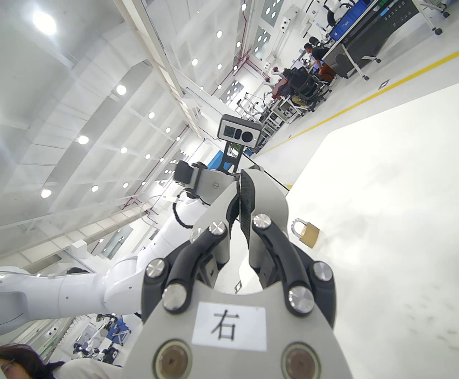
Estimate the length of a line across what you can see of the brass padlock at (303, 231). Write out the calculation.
Actual size ≈ 4.2 cm
Edges: (299, 239), (310, 222)
Size in pixels = √((310 − 299)² + (239 − 222)²) = 20 px
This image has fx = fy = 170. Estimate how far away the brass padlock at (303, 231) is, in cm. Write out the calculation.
Distance = focal length × actual size ÷ size in pixels = 170 × 4.2 ÷ 20 = 35.7 cm
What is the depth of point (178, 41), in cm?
356.6
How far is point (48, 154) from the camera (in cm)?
272.9
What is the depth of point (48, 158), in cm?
277.0
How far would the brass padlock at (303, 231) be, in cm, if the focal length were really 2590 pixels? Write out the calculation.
Distance = focal length × actual size ÷ size in pixels = 2590 × 4.2 ÷ 20 = 543.9 cm
